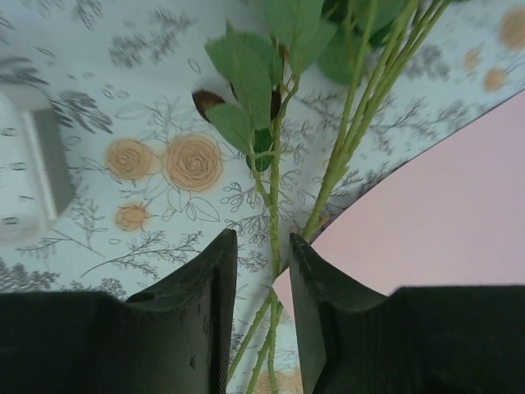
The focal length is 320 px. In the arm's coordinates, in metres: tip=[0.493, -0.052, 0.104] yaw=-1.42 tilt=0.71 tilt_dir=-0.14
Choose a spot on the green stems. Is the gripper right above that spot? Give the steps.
Green stems: pixel (275, 206)
Spot straight below the gripper: (236, 201)
Error right in the picture ≈ 0.025 m
Error up in the picture ≈ -0.001 m
Picture right, in the arm's axes = (cos(yaw), sin(yaw)) = (cos(-1.42), sin(-1.42)) = (0.150, -0.989)
Picture up, in the arm's axes = (-sin(yaw), cos(yaw)) = (0.989, 0.150)
Move = error right × picture right + error up × picture up = 0.025 × (0.150, -0.989) + (-0.001) × (0.989, 0.150) = (0.003, -0.025) m
Target = tip + move = (0.493, -0.052) + (0.003, -0.025) = (0.496, -0.077) m
Length of the move = √(0.003² + (-0.025)²) = 0.025 m
Lined up (within 0.02 m)? 0.025 ≥ 0.02, so no
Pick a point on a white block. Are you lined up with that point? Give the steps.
White block: pixel (33, 164)
Spot straight below the gripper: (236, 201)
Error right in the picture ≈ -0.109 m
Error up in the picture ≈ 0.034 m
Picture right, in the arm's axes = (cos(yaw), sin(yaw)) = (cos(-1.42), sin(-1.42)) = (0.150, -0.989)
Picture up, in the arm's axes = (-sin(yaw), cos(yaw)) = (0.989, 0.150)
Move = error right × picture right + error up × picture up = -0.109 × (0.150, -0.989) + 0.034 × (0.989, 0.150) = (0.017, 0.113) m
Target = tip + move = (0.493, -0.052) + (0.017, 0.113) = (0.510, 0.061) m
Length of the move = √(0.017² + 0.113²) = 0.114 m
Lined up (within 0.02 m)? 0.114 ≥ 0.02, so no
